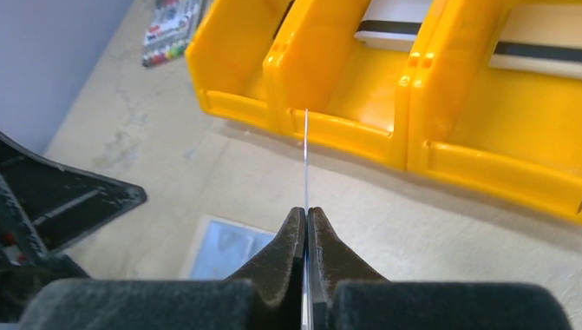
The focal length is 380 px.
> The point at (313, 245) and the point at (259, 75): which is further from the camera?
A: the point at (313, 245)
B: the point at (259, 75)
B
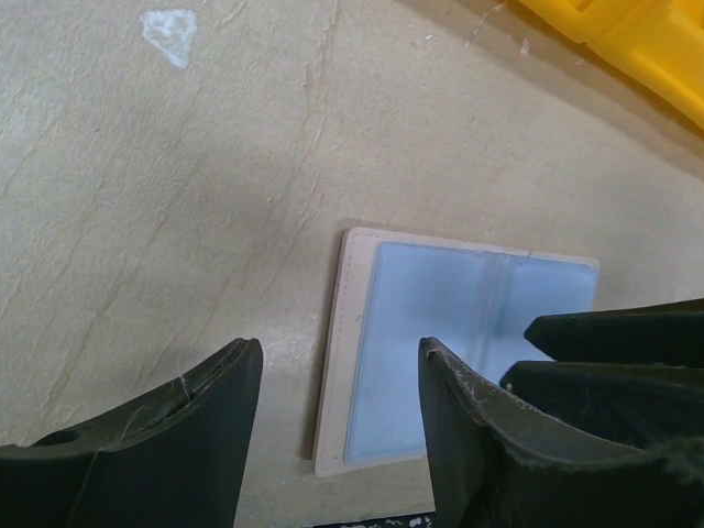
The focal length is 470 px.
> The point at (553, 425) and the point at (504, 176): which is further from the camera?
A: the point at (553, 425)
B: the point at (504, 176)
B
